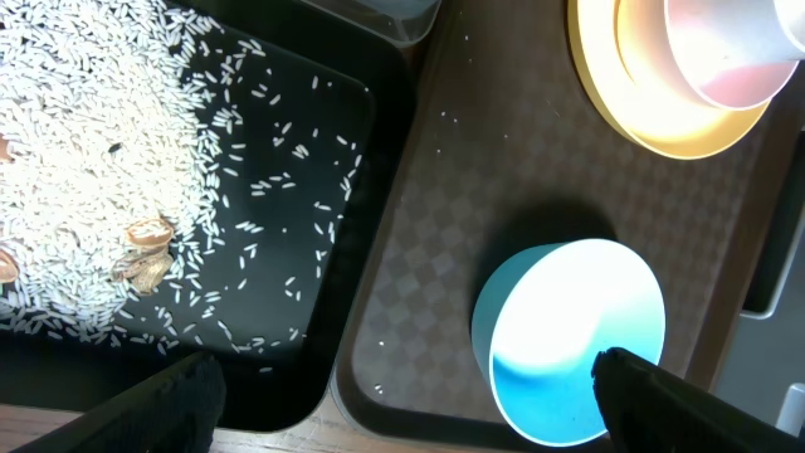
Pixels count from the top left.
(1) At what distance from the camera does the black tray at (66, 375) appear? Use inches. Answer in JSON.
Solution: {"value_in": 7.2}
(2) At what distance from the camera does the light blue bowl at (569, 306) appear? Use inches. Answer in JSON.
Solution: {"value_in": 10.7}
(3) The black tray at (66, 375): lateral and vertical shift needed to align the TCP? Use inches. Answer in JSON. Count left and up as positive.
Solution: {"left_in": 6.1, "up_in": -2.7}
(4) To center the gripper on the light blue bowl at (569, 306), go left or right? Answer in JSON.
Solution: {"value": "right"}
